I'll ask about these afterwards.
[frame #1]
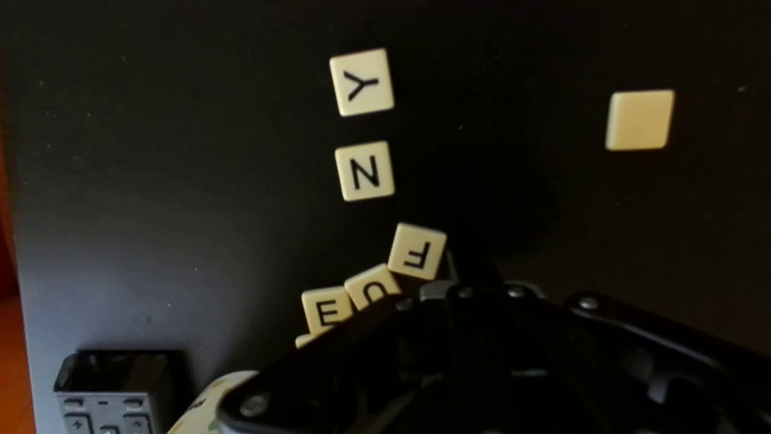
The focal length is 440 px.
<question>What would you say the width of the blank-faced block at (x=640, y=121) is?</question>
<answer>roughly 0.8 in</answer>
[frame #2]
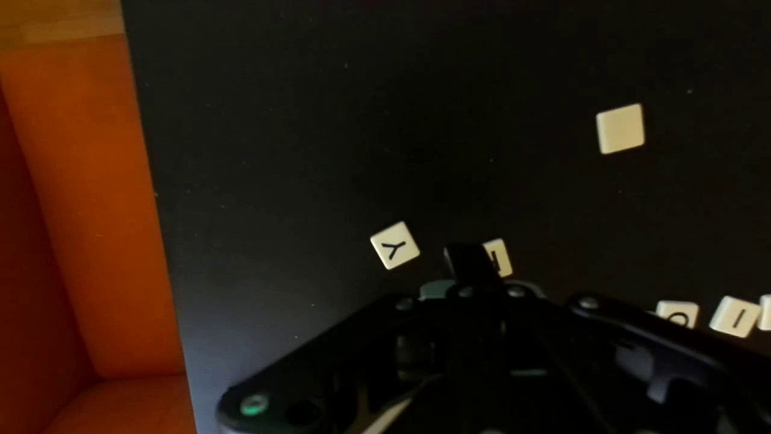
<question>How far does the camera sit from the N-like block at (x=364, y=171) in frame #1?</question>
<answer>That's 6.3 in.</answer>
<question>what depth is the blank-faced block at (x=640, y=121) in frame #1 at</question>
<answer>5.9 in from the camera.</answer>
